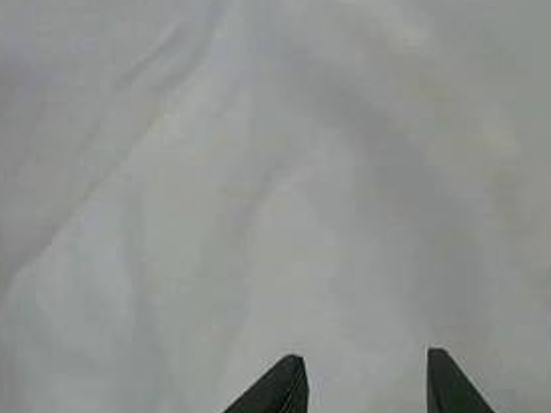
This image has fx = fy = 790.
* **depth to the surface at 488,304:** 24.7 cm
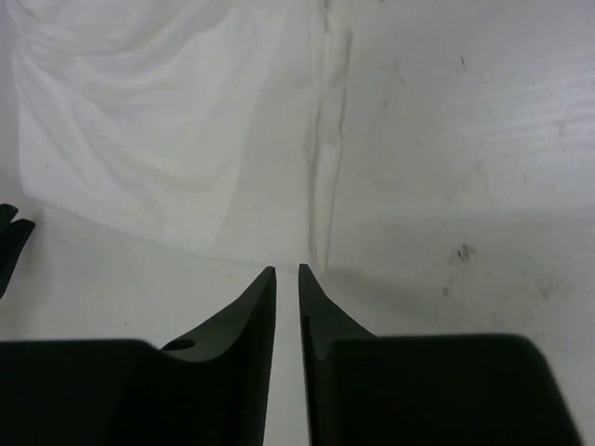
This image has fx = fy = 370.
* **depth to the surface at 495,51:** 14.4 cm
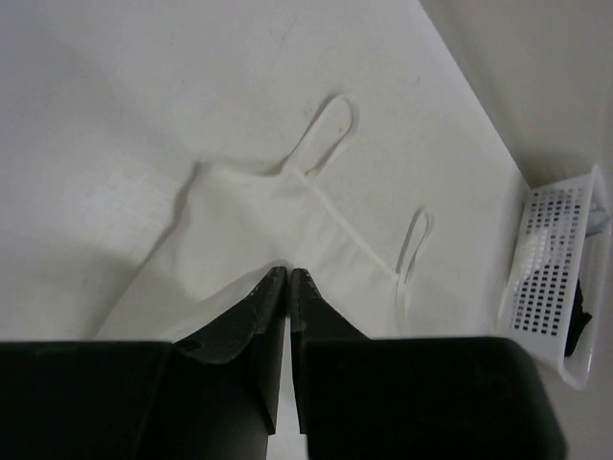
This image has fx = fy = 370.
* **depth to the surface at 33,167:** 19.3 cm
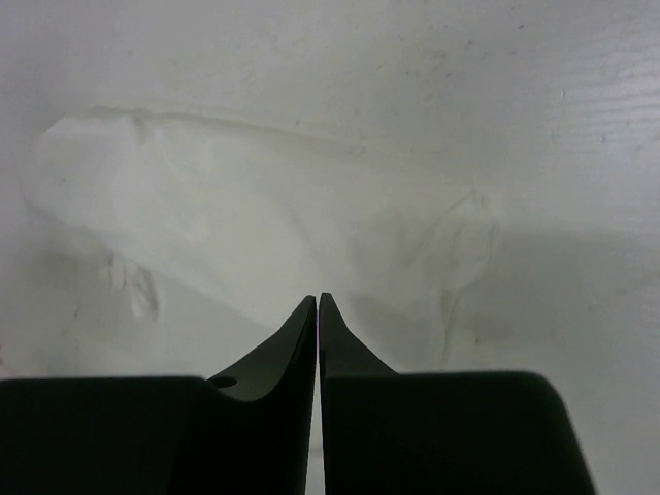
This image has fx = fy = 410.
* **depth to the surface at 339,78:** 20.0 cm
